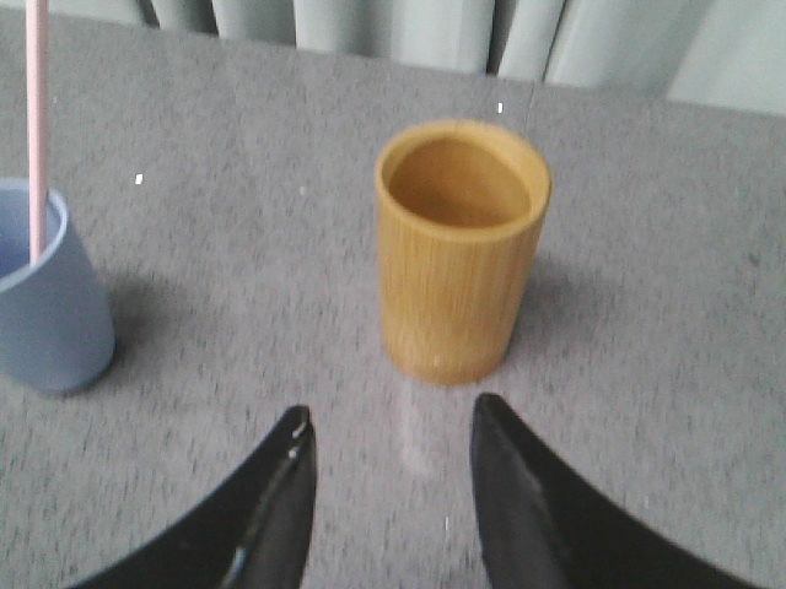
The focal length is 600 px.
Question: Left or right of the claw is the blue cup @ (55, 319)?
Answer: left

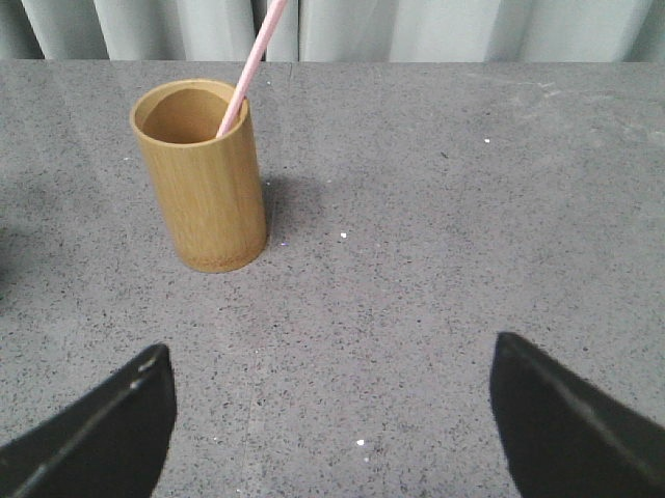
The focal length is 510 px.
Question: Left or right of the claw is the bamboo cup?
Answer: left

